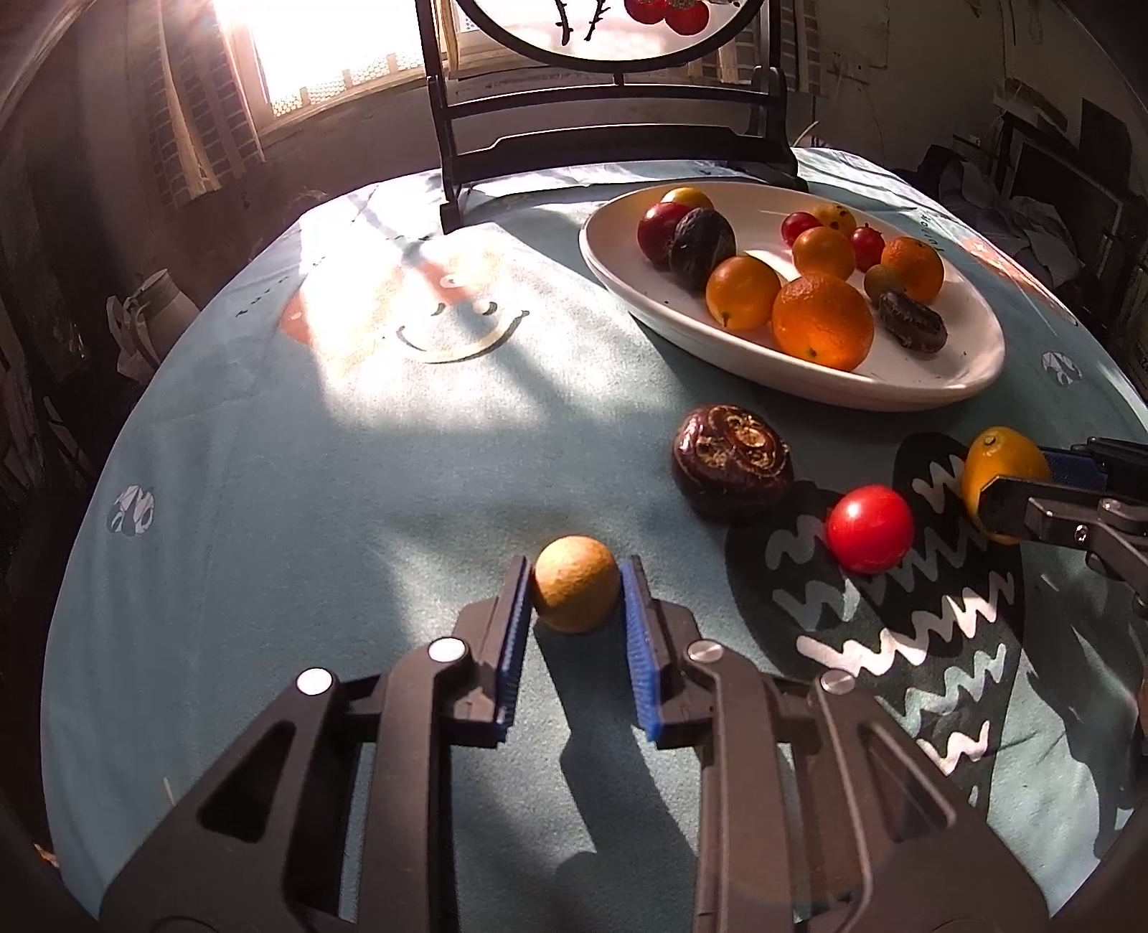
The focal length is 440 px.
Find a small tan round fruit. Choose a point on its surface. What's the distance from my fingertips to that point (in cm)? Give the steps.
Where the fingertips would meet: pixel (573, 570), depth ≈ 13.1 cm
Small tan round fruit: pixel (575, 594), depth ≈ 11.0 cm
Forward = object depth - fingertip depth = 11.0 - 13.1 = -2.1 cm
Right of the fingertips ≈ 0.0 cm
Down from the fingertips ≈ 0.1 cm
Straight-line distance = √(forward² + right² + down²) = √((-2.1)² + 0.0² + 0.1²) = 2.1 cm
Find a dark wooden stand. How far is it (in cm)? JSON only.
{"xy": [610, 144], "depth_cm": 35.8}
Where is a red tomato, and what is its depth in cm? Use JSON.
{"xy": [870, 530], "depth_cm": 11.1}
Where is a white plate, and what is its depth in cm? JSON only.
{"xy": [718, 345], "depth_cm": 14.8}
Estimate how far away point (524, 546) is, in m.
0.140
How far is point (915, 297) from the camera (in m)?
0.205
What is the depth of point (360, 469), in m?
0.162
